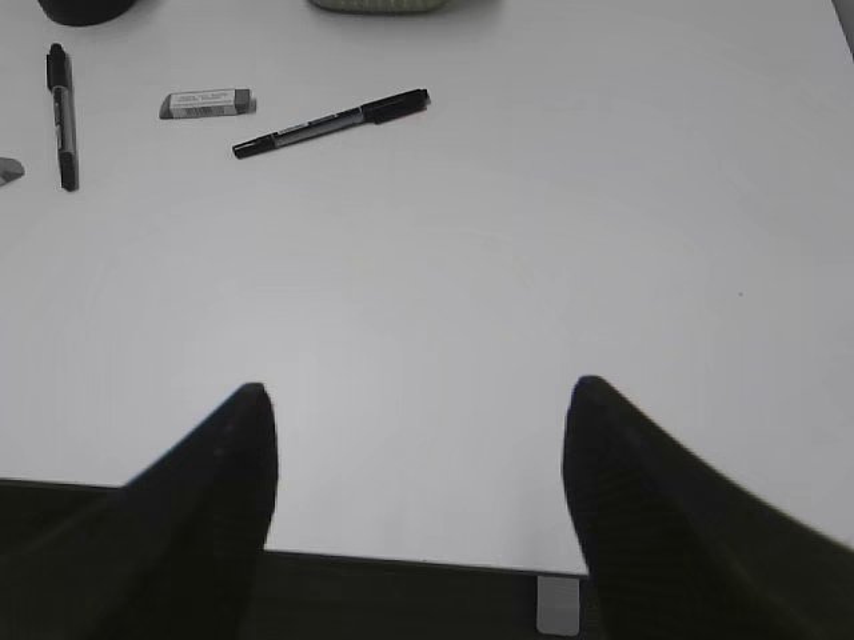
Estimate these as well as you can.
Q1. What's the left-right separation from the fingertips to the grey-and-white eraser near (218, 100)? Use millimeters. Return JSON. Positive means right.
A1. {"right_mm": -133}

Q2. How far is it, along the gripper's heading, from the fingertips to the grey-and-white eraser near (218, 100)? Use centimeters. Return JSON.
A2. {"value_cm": 36.9}

